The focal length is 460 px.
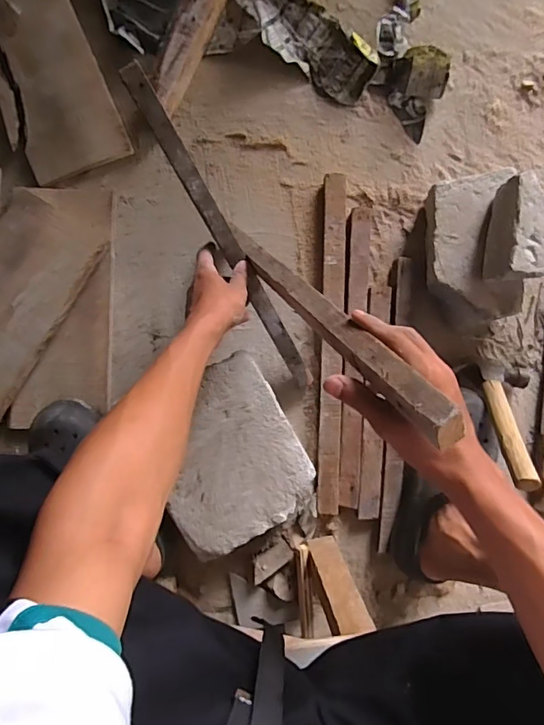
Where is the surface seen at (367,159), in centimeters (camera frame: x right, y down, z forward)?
(14.8, -31.4, 71.6)

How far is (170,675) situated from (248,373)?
0.364 metres

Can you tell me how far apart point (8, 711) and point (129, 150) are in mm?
709

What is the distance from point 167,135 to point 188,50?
0.266 meters

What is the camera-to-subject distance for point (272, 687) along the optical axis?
383 mm

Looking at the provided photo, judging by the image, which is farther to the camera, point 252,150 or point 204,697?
point 252,150

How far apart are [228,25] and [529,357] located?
27.02 inches

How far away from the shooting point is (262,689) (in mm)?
379

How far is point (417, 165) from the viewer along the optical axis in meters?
0.717

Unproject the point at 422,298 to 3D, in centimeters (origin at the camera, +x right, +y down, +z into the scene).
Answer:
(22.6, -9.5, 69.5)

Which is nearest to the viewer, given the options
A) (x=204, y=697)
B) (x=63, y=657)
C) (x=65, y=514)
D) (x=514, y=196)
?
(x=63, y=657)

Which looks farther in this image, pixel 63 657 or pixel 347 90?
pixel 347 90

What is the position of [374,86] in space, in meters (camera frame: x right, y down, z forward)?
(0.157, -0.423, 0.711)

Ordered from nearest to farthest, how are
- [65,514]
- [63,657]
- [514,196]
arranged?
1. [63,657]
2. [65,514]
3. [514,196]

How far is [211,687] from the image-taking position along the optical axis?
36.8 centimetres

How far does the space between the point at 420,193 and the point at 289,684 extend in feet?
2.152

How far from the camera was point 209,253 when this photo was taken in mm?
568

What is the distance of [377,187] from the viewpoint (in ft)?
2.346

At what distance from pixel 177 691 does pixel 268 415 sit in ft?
1.127

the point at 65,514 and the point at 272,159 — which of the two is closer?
the point at 65,514

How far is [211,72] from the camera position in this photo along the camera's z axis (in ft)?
2.343

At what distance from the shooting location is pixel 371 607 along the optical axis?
0.690m

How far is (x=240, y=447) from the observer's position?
0.630 meters
